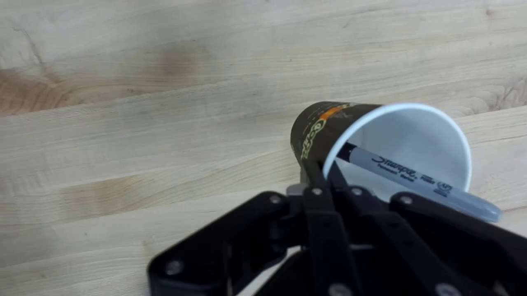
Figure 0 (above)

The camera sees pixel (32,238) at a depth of 0.35 metres.
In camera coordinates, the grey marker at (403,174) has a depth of 0.18 metres.
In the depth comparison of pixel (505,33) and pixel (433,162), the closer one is pixel (433,162).
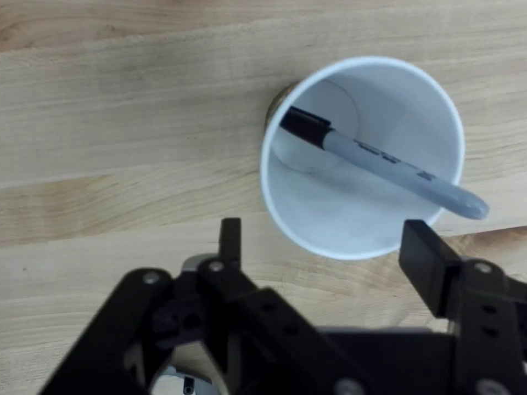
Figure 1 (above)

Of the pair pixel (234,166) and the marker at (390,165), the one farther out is pixel (234,166).
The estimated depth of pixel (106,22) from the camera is 0.24 metres.
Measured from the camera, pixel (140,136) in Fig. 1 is 0.27 metres away.
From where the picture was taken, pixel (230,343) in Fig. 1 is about 0.10 metres away.
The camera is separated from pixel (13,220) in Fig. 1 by 0.28 metres.
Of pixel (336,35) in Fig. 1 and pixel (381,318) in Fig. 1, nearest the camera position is pixel (336,35) in Fig. 1.
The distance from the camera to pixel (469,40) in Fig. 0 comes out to 0.32 metres.
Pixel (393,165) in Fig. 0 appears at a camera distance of 0.18 metres.
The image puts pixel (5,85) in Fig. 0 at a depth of 0.29 metres.
